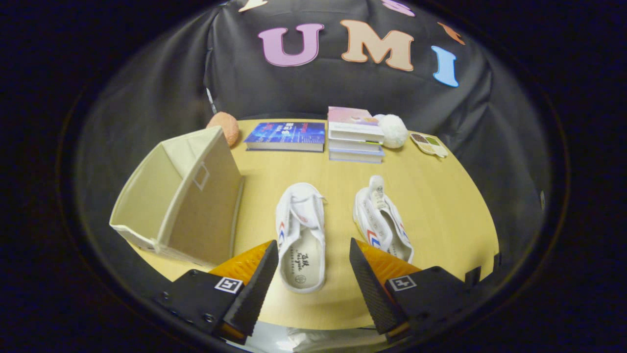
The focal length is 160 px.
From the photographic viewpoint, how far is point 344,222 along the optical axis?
1.049 feet

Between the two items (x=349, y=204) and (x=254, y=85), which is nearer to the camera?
(x=349, y=204)

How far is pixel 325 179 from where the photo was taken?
0.409 meters

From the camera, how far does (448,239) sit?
269mm

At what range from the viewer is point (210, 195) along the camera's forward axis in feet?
0.739

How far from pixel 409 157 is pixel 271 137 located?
48.0 centimetres

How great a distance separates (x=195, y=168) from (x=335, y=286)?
315 millimetres

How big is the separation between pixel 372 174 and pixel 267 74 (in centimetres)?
71.1

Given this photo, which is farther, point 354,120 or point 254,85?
point 254,85

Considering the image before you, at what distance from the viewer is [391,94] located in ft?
1.996

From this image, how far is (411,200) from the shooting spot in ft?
1.183

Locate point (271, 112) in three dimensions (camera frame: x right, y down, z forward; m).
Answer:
(-0.245, -0.430, 0.754)

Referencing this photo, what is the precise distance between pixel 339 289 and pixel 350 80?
84.9 centimetres

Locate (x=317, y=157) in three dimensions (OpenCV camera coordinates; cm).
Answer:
(-0.1, -8.8, 47.6)

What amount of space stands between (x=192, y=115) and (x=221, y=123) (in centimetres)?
37.8

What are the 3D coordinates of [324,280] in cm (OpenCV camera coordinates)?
(1.1, 19.0, 22.4)

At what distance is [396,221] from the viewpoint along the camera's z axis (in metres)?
0.248

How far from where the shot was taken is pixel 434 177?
426mm

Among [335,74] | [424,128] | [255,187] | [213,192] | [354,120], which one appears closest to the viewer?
[213,192]

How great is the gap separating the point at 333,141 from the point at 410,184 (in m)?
0.261

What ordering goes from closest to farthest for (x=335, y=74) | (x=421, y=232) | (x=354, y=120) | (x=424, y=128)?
(x=421, y=232)
(x=354, y=120)
(x=335, y=74)
(x=424, y=128)

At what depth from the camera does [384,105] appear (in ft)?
2.186

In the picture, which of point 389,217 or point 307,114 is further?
point 307,114
